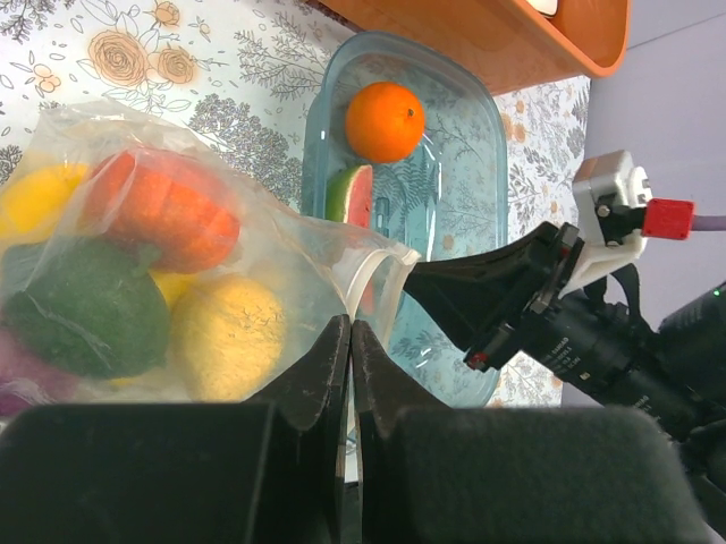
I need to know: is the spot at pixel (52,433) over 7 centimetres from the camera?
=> No.
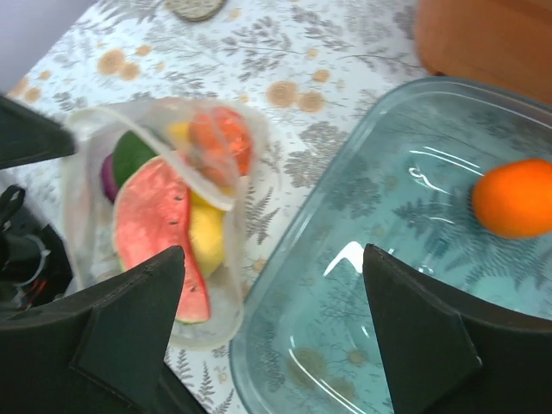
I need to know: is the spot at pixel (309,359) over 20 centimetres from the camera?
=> Yes.
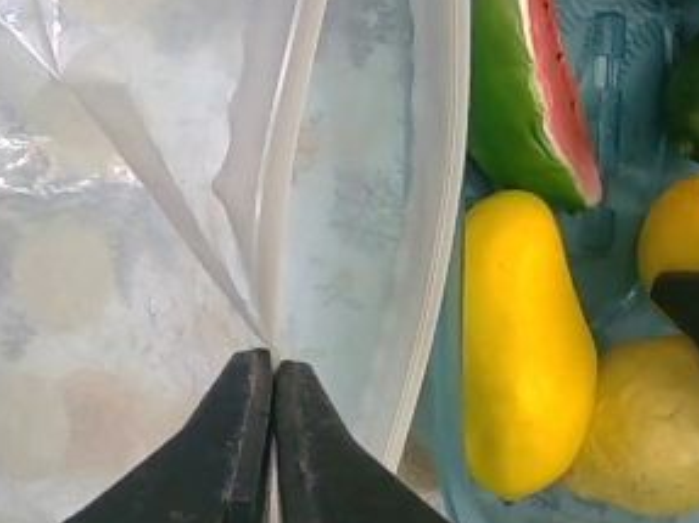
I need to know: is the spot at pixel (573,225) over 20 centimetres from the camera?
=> Yes.
